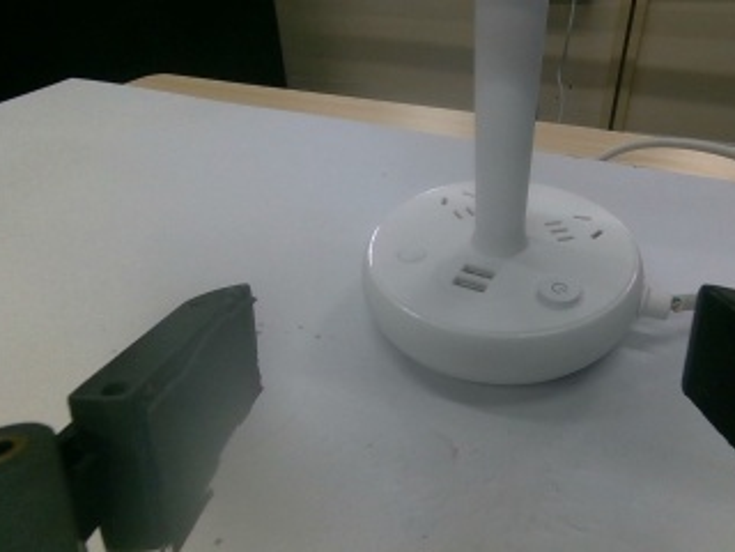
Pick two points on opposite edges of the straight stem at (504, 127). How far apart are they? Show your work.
Physical size: about 2.0 cm
Endpoints: (476, 127), (534, 127)
Size in the image = 534 - 476 = 58 px
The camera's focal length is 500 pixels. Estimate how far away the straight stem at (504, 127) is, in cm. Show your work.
Distance = focal length * physical size / size in the image = 500 * 2.0 / 58 = 17.2 cm
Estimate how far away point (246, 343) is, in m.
0.09
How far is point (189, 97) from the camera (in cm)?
46.8
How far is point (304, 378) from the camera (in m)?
0.20
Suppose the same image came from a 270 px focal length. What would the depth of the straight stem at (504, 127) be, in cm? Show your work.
Distance = focal length * physical size / size in the image = 270 * 2.0 / 58 = 9.3 cm
